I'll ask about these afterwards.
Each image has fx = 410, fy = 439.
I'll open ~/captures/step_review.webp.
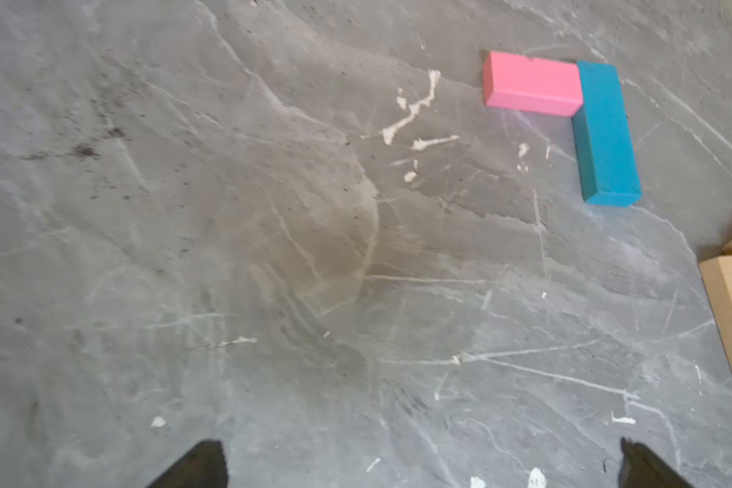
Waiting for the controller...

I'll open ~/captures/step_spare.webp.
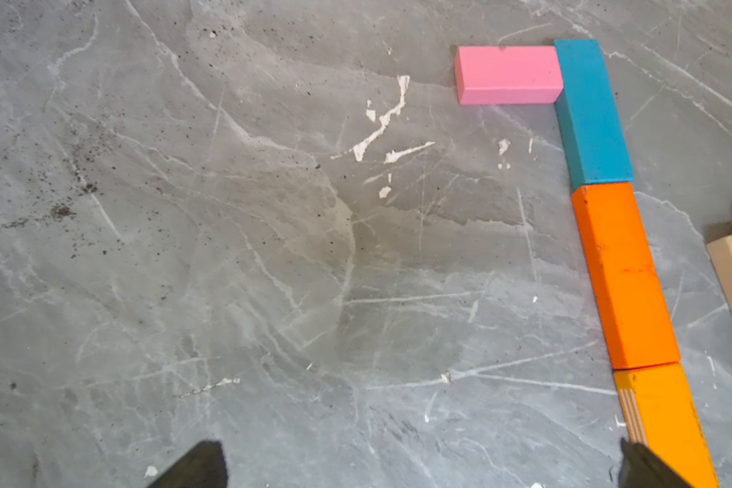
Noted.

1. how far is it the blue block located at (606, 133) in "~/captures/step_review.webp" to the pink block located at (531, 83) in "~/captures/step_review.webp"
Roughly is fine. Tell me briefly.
2 inches
